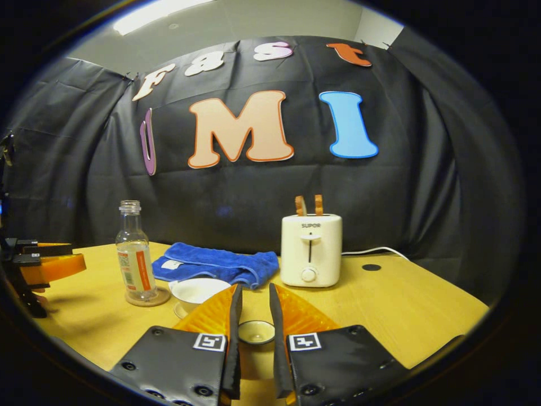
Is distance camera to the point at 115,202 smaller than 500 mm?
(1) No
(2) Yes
(1) No
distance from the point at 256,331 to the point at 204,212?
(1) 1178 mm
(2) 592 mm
(2) 592 mm
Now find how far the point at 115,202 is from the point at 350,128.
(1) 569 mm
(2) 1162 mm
(2) 1162 mm
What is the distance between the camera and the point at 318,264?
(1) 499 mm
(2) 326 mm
(2) 326 mm
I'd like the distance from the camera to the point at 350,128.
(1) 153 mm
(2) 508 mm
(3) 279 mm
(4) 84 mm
(2) 508 mm
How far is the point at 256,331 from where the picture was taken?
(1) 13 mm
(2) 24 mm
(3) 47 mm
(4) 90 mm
(4) 90 mm
